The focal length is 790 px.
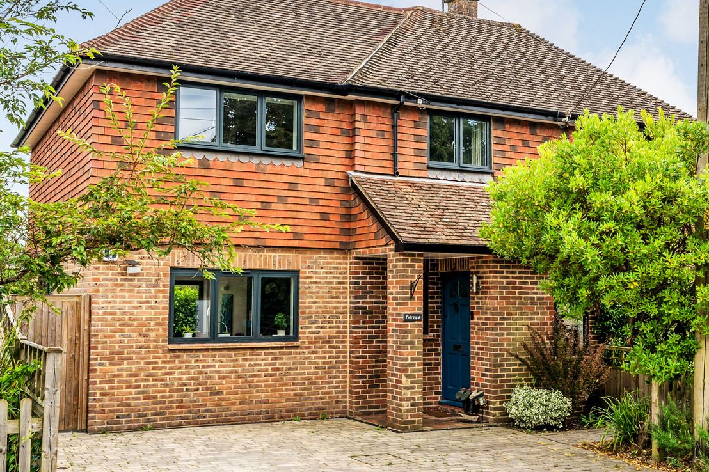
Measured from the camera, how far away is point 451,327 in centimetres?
1454

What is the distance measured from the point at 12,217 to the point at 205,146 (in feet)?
22.2

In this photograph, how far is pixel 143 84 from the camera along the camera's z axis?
12594mm

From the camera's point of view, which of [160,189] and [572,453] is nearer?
[160,189]

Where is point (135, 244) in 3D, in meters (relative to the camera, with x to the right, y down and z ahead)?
(-1.81, 0.07, 6.65)

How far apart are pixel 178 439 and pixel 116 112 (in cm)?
504

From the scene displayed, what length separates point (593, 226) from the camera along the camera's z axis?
922 centimetres

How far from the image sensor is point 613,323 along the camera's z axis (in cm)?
1473

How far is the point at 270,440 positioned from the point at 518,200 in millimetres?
4930

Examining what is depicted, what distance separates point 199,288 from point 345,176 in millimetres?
3218

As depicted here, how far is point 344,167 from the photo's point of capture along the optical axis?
13990 mm

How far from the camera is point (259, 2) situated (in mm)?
16477

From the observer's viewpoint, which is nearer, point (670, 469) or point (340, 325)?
point (670, 469)

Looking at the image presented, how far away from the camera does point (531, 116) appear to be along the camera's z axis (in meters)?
15.1

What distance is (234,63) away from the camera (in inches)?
517

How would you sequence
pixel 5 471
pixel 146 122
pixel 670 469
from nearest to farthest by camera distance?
pixel 5 471, pixel 670 469, pixel 146 122

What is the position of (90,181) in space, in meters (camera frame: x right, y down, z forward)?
(-4.01, -0.82, 12.31)

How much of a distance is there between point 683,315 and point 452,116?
673 centimetres

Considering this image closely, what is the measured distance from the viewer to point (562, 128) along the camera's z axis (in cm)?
1562

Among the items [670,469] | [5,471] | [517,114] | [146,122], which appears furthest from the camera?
[517,114]

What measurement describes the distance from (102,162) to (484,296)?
6.42 metres

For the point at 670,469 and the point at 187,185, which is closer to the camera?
the point at 187,185

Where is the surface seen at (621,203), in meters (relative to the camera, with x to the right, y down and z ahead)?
(3.08, -0.38, 8.94)
